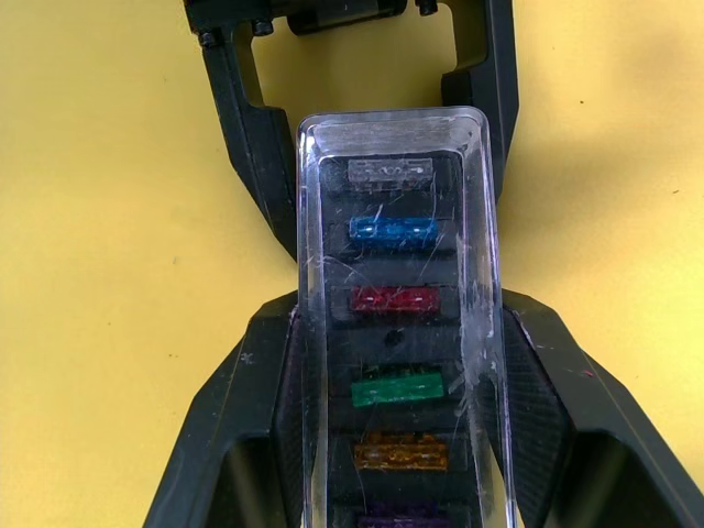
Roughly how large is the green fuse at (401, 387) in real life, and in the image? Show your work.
Actual span ≈ 1.7 cm
Opposite edges: (352, 393), (442, 383)
Apparent span = √((442 − 352)² + (393 − 383)²) = 91 px
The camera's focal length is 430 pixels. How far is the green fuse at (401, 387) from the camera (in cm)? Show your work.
Distance from the camera = focal length × actual span ÷ apparent span = 430 × 1.7 ÷ 91 = 8.0 cm
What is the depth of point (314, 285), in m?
0.087
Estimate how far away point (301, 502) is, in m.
0.077
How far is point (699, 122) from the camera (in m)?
0.124
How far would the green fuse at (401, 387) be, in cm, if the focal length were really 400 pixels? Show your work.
Distance from the camera = focal length × actual span ÷ apparent span = 400 × 1.7 ÷ 91 = 7.5 cm
